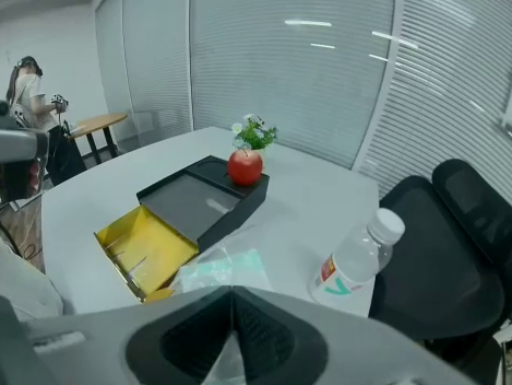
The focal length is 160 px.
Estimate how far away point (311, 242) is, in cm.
35.4
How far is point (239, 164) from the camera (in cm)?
34.1
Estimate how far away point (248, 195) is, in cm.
34.5
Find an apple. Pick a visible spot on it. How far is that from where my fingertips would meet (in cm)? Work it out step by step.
Where the fingertips would meet: pixel (223, 282), depth ≈ 10.7 cm
Apple: pixel (246, 164), depth ≈ 33.7 cm
Forward = object depth − fingertip depth = 33.7 − 10.7 = 23.0 cm
Right of the fingertips ≈ 3.2 cm
Down from the fingertips ≈ -13.7 cm
Straight-line distance = √(forward² + right² + down²) = √(23.0² + 3.2² + (-13.7)²) = 27.0 cm
